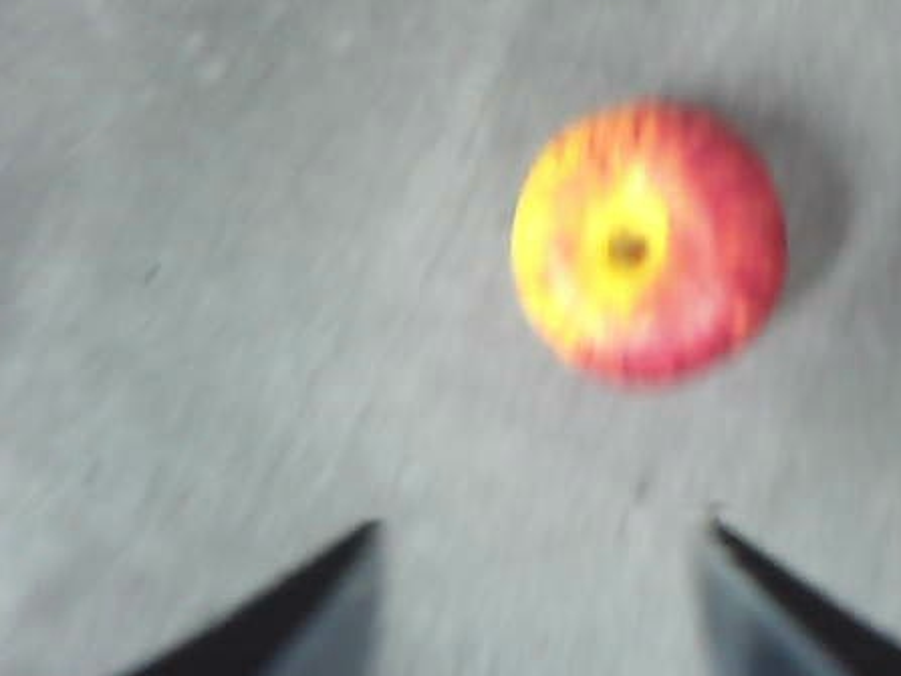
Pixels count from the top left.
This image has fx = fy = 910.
So how far away from us is the apple in this picture? Round it. Answer: Roughly 22 cm from the viewpoint.
Estimate the apple's real width, not how big it looks in the image. Round it. Answer: I'd estimate 7 cm.
